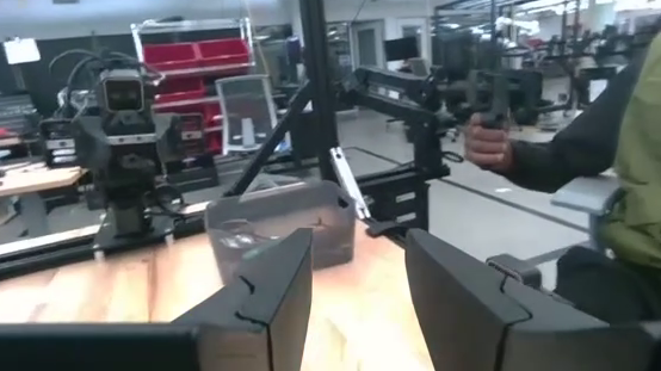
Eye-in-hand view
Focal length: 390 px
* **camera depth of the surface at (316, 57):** 0.677 m
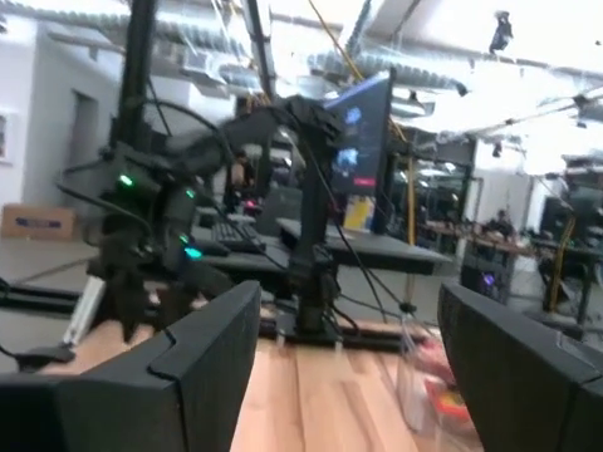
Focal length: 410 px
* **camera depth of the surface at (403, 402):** 0.524 m
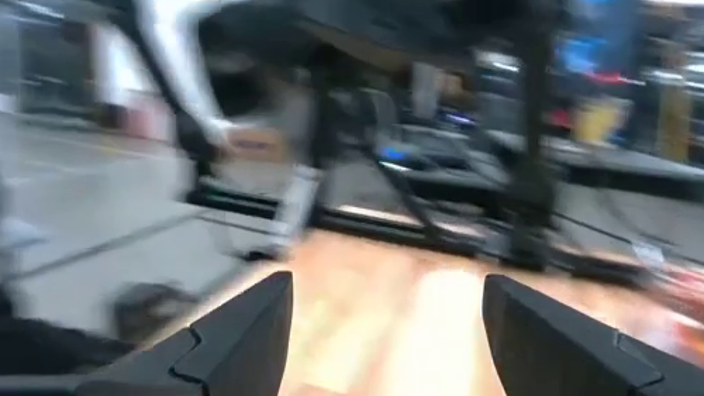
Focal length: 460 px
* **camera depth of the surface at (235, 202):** 0.770 m
